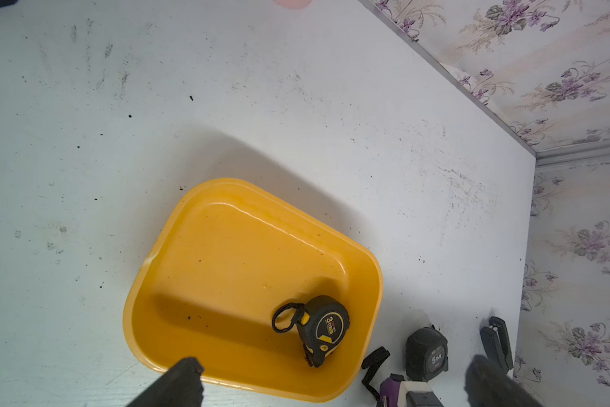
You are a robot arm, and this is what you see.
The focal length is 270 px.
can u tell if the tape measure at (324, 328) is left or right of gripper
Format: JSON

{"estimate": "left"}

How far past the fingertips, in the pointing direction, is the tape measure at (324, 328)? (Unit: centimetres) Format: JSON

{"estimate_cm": 17}

